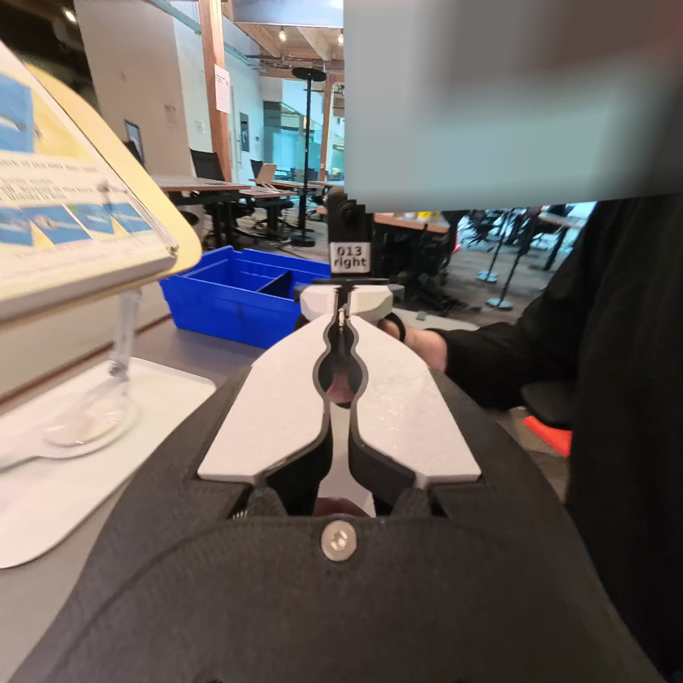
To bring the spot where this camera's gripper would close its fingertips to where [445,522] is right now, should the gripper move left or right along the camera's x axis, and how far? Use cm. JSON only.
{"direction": "right", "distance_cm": 1.9}

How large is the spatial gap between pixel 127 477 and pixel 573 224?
4.680m

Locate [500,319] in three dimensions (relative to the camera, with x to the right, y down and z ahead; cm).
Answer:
(143.5, -19.8, 259.0)

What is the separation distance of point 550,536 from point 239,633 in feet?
0.180

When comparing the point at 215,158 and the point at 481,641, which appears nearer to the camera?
the point at 481,641

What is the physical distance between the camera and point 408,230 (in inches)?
63.91

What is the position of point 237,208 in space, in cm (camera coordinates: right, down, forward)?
(-116.4, -148.3, 320.7)

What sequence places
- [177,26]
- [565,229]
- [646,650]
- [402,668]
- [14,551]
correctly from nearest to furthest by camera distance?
[402,668], [646,650], [14,551], [565,229], [177,26]

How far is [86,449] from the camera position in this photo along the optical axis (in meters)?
0.274

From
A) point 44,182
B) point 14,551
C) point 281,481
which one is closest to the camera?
point 281,481

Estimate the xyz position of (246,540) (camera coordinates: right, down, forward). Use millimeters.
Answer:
(-16, 34, 49)

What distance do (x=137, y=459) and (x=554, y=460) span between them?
1142mm

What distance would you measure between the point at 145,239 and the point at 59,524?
256 mm

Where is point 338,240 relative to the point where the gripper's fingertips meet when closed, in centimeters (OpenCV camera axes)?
(-0.3, -8.7, 13.1)

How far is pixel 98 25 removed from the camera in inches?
184.25

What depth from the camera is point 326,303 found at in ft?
0.536

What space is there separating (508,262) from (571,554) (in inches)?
223.02

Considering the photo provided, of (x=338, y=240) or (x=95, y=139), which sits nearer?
(x=338, y=240)

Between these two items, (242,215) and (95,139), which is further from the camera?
(242,215)

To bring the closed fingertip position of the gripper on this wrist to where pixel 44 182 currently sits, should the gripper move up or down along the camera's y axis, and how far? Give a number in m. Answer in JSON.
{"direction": "up", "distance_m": 0.123}

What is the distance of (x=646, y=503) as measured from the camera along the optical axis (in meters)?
0.190

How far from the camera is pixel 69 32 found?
4937mm

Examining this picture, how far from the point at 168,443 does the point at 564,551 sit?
0.278 ft

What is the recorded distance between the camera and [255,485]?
6.1 centimetres

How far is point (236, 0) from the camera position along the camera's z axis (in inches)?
134.37

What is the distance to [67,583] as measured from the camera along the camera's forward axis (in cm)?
19.7

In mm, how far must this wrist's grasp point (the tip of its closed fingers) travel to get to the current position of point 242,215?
3606
